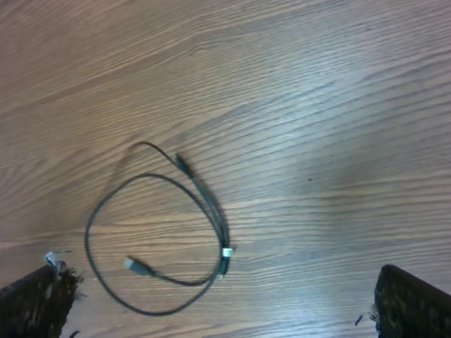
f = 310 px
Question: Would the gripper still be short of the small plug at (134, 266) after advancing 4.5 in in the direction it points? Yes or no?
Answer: yes

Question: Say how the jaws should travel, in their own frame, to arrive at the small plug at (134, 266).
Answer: left by 5.5 in / down by 9.6 in / forward by 10.7 in

